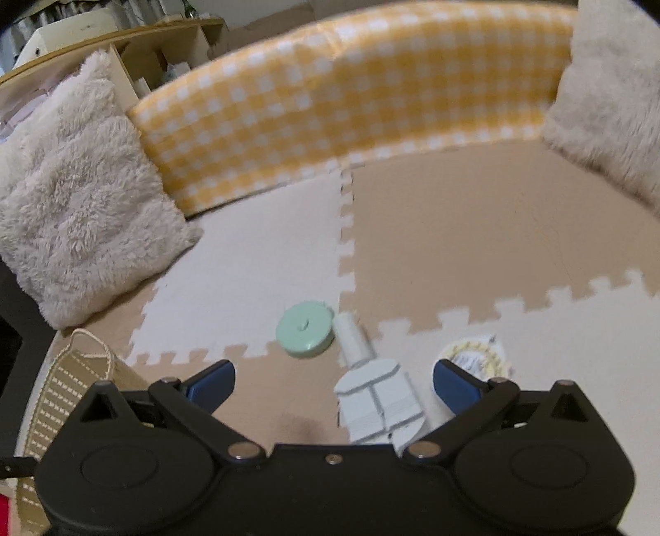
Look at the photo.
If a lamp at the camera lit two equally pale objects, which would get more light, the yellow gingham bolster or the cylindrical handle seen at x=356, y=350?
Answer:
The cylindrical handle.
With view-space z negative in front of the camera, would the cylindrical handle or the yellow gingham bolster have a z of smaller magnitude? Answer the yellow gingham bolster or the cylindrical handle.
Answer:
The cylindrical handle.
